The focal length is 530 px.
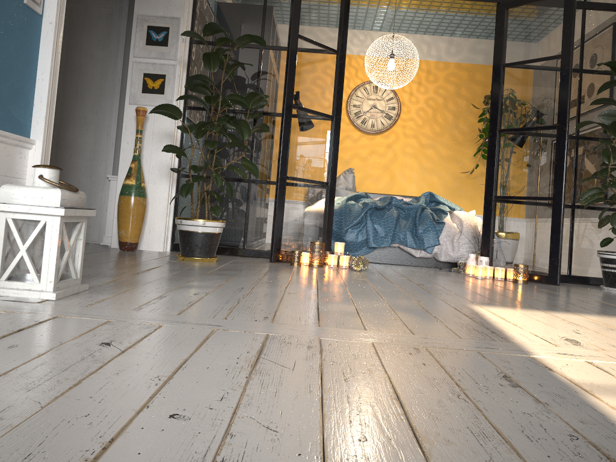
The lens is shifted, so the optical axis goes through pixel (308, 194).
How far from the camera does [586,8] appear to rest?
14.8 feet

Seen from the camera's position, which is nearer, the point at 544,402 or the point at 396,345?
the point at 544,402

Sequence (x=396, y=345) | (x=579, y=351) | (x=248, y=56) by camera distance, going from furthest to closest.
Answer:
(x=248, y=56) > (x=579, y=351) > (x=396, y=345)

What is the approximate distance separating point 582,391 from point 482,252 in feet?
10.7

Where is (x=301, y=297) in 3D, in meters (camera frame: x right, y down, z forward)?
(-0.03, 0.47, 2.41)

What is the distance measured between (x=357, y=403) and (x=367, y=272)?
292 centimetres

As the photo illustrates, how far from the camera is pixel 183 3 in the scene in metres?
4.40

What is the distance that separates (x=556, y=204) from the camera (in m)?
4.03

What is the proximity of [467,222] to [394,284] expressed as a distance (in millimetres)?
1949

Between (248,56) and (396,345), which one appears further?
(248,56)

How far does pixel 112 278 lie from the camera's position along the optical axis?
251cm

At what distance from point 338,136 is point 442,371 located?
10.7 feet

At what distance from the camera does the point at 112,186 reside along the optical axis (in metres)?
4.58

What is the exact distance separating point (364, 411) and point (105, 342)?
0.71 m

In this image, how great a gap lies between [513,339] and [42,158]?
2.00 m

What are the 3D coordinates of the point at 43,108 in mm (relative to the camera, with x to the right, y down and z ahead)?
(-1130, -367, 2269)

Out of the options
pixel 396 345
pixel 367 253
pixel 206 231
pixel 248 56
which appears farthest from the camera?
pixel 367 253

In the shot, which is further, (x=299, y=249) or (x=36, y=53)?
(x=299, y=249)

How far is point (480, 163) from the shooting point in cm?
712

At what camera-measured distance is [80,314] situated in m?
1.65

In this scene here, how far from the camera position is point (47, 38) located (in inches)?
89.9

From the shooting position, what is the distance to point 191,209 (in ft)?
12.6

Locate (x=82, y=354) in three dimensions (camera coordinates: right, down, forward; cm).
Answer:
(-52, 37, 123)
